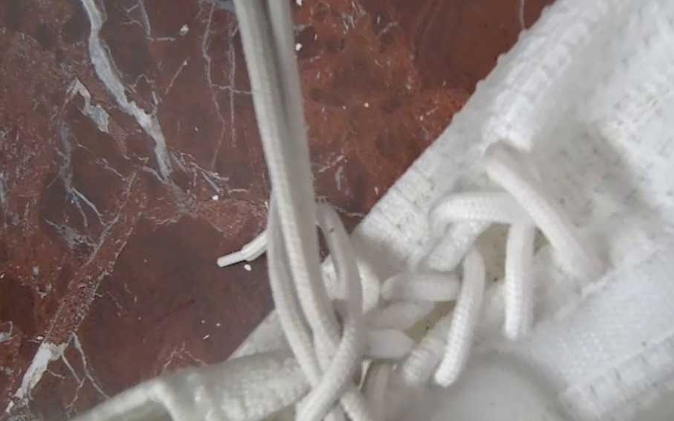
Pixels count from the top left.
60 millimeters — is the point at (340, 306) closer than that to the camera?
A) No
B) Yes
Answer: A
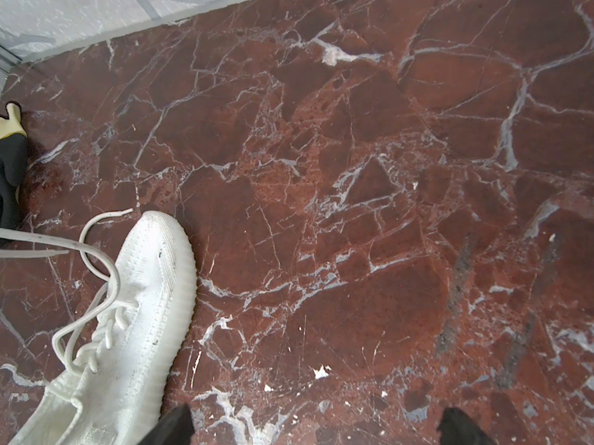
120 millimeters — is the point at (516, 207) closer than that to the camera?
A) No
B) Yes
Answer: A
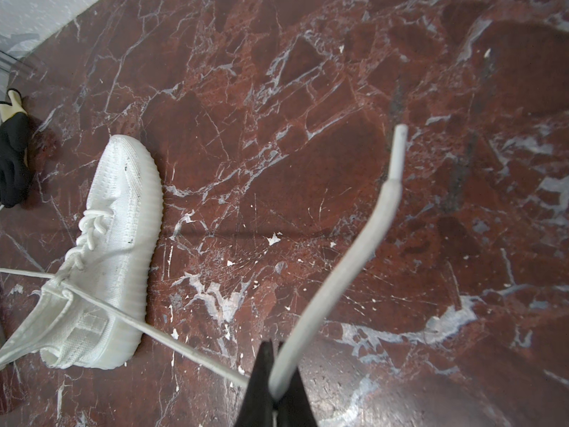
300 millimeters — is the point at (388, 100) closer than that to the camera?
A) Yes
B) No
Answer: A
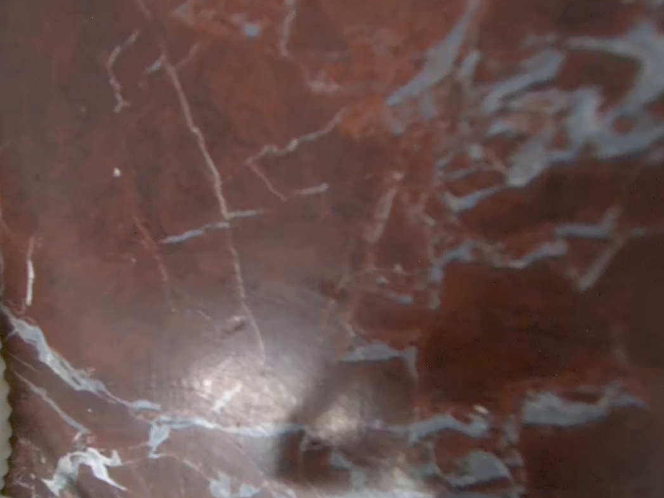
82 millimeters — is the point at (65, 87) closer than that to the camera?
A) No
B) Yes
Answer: A
